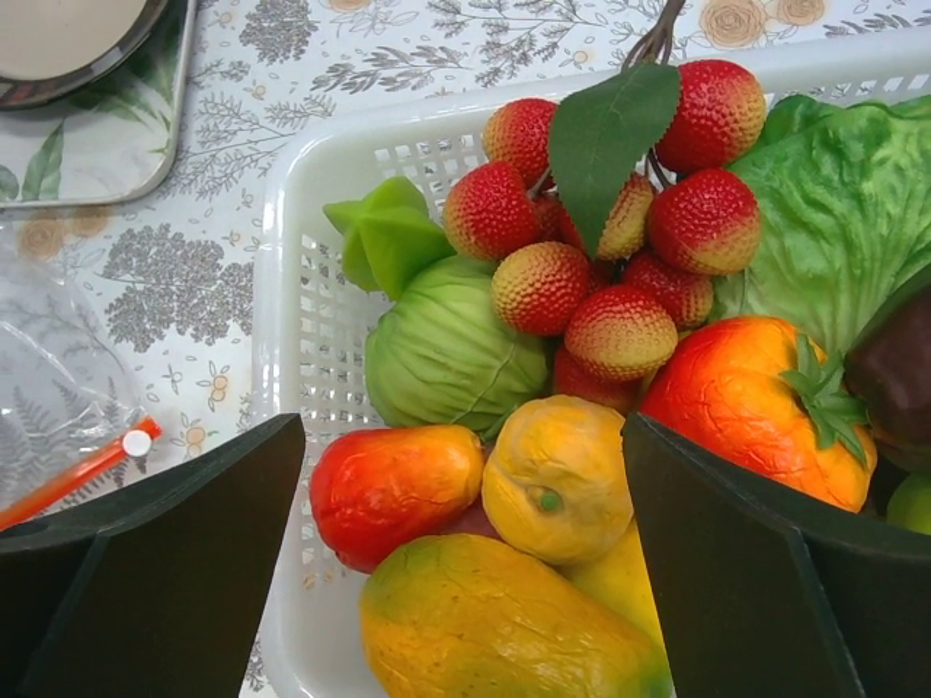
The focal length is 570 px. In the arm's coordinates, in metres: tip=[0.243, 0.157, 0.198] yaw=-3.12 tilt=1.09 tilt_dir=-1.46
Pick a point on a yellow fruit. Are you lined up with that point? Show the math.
Yellow fruit: at (554, 480)
Going straight down, the gripper lands at: (491, 442)
Offset right in the image ~ 0.023 m
Offset up in the image ~ -0.012 m
Image right, in the arm's axes = (cos(yaw), sin(yaw)) = (cos(-3.12), sin(-3.12)) = (-1.000, -0.022)
Image up, in the arm's axes = (-sin(yaw), cos(yaw)) = (0.022, -1.000)
Move = offset right * image right + offset up * image up = 0.023 * (-1.000, -0.022) + (-0.012) * (0.022, -1.000) = (-0.023, 0.011) m
New position = tip + move = (0.243, 0.157) + (-0.023, 0.011) = (0.220, 0.168) m
Distance to move = sqrt((-0.023)**2 + 0.011**2) = 0.025 m
Lined up (within 0.02 m)? 0.025 >= 0.02, so no
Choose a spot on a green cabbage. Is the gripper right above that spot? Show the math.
Green cabbage: at (444, 362)
Going straight down, the gripper lands at: (491, 442)
Offset right in the image ~ -0.022 m
Offset up in the image ~ 0.034 m
Image right, in the arm's axes = (cos(yaw), sin(yaw)) = (cos(-3.12), sin(-3.12)) = (-1.000, -0.022)
Image up, in the arm's axes = (-sin(yaw), cos(yaw)) = (0.022, -1.000)
Move = offset right * image right + offset up * image up = -0.022 * (-1.000, -0.022) + 0.034 * (0.022, -1.000) = (0.023, -0.034) m
New position = tip + move = (0.243, 0.157) + (0.023, -0.034) = (0.266, 0.123) m
Distance to move = sqrt(0.023**2 + (-0.034)**2) = 0.041 m
Lined up (within 0.02 m)? 0.041 >= 0.02, so no
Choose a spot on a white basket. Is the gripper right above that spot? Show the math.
White basket: at (312, 326)
Going straight down, the gripper lands at: (491, 442)
Offset right in the image ~ -0.092 m
Offset up in the image ~ 0.059 m
Image right, in the arm's axes = (cos(yaw), sin(yaw)) = (cos(-3.12), sin(-3.12)) = (-1.000, -0.022)
Image up, in the arm's axes = (-sin(yaw), cos(yaw)) = (0.022, -1.000)
Move = offset right * image right + offset up * image up = -0.092 * (-1.000, -0.022) + 0.059 * (0.022, -1.000) = (0.093, -0.057) m
New position = tip + move = (0.243, 0.157) + (0.093, -0.057) = (0.336, 0.100) m
Distance to move = sqrt(0.093**2 + (-0.057)**2) = 0.109 m
Lined up (within 0.02 m)? 0.109 >= 0.02, so no
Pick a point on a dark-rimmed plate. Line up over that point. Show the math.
Dark-rimmed plate: at (34, 90)
Going straight down, the gripper lands at: (491, 442)
Offset right in the image ~ -0.334 m
Offset up in the image ~ 0.252 m
Image right, in the arm's axes = (cos(yaw), sin(yaw)) = (cos(-3.12), sin(-3.12)) = (-1.000, -0.022)
Image up, in the arm's axes = (-sin(yaw), cos(yaw)) = (0.022, -1.000)
Move = offset right * image right + offset up * image up = -0.334 * (-1.000, -0.022) + 0.252 * (0.022, -1.000) = (0.340, -0.245) m
New position = tip + move = (0.243, 0.157) + (0.340, -0.245) = (0.583, -0.088) m
Distance to move = sqrt(0.340**2 + (-0.245)**2) = 0.419 m
Lined up before moving (within 0.02 m)? 0.419 >= 0.02, so no
